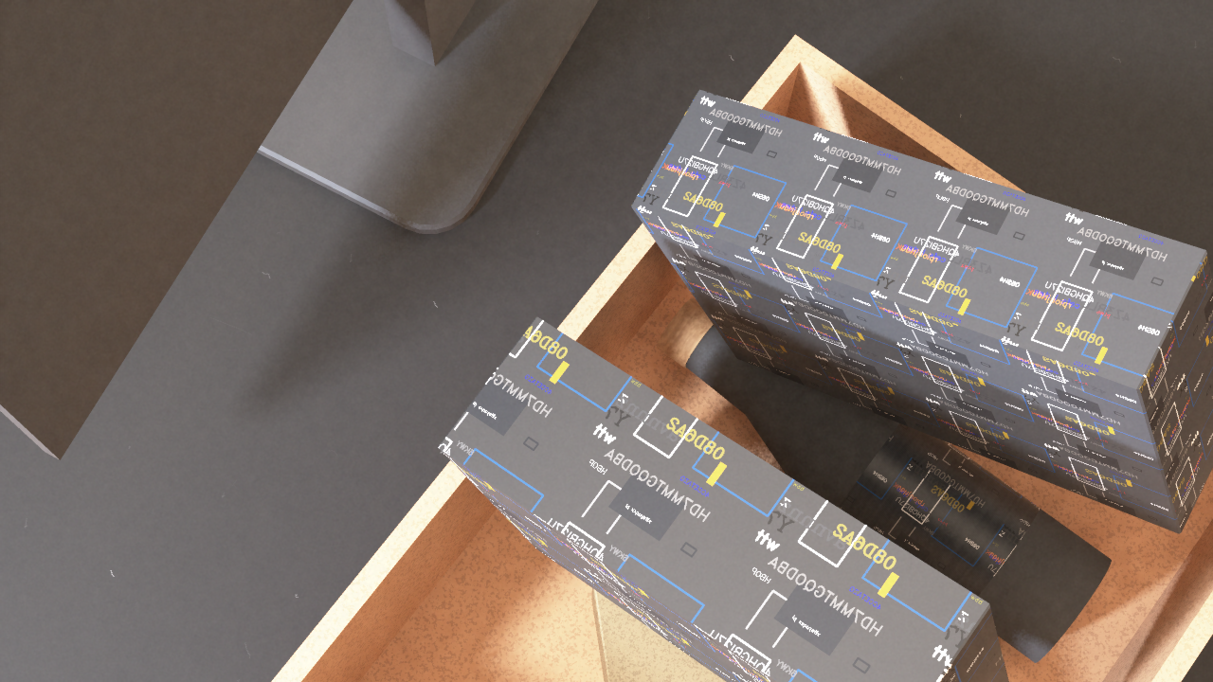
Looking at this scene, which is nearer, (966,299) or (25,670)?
(966,299)

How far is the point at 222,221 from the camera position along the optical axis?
98.8 cm

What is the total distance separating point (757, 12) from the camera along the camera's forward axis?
1.027m

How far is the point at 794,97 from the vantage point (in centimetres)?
92.2

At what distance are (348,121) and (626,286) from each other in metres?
0.208

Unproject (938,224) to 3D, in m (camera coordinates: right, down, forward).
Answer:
(0.127, -0.044, 0.742)

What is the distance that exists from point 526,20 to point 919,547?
0.344 m

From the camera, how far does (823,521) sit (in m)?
0.712

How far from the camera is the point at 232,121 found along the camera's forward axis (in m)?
0.851

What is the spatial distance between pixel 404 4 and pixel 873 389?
30.2 cm

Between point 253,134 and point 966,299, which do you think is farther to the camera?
point 253,134

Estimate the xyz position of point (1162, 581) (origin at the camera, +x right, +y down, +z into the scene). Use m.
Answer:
(0.269, 0.116, 0.938)

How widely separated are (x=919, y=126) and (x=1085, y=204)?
0.528 ft

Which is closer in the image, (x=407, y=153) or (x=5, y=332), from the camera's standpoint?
(x=5, y=332)

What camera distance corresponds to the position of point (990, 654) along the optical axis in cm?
73.1

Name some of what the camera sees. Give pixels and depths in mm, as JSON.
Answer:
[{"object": "bottle", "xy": [908, 491], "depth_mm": 889}]

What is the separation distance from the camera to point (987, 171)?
2.865 feet

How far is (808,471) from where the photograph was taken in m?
0.903
